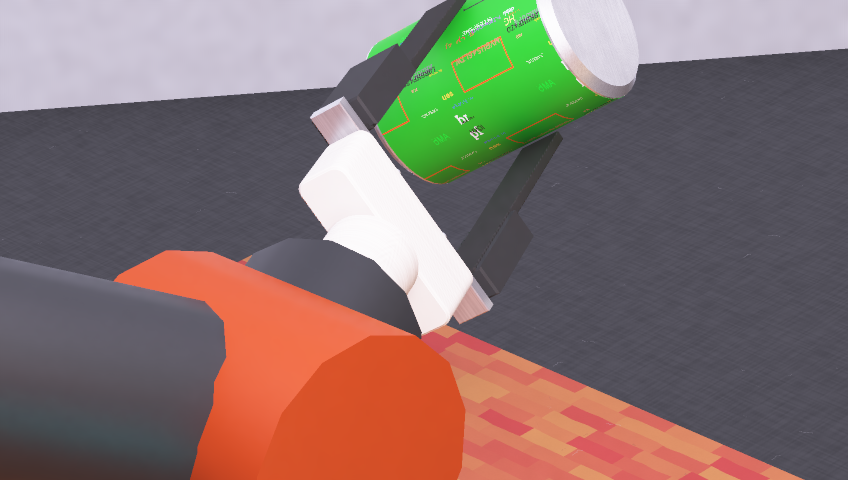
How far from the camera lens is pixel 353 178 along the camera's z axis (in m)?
1.145

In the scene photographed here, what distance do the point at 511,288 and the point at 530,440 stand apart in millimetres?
1667

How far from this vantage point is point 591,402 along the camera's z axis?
139.1 cm

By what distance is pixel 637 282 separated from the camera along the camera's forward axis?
9.892ft

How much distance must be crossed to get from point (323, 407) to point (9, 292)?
0.385ft

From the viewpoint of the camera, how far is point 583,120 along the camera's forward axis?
3.393 metres

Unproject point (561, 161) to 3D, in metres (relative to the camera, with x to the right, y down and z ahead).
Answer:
(0.161, -0.092, 3.298)

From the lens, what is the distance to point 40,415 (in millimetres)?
973

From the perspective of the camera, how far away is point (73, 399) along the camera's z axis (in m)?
0.978

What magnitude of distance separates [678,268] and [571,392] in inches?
64.77

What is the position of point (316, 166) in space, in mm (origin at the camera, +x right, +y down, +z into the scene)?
(-44, -30, 1159)

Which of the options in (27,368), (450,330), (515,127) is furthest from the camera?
(450,330)

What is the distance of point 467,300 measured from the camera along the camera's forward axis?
3.924ft

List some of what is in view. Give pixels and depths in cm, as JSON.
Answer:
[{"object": "can", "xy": [506, 81], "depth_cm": 125.4}]

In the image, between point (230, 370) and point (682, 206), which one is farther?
point (682, 206)

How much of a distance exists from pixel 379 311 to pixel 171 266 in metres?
0.081

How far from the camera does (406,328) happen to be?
1089 millimetres

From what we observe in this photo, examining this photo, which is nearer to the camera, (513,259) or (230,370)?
(230,370)
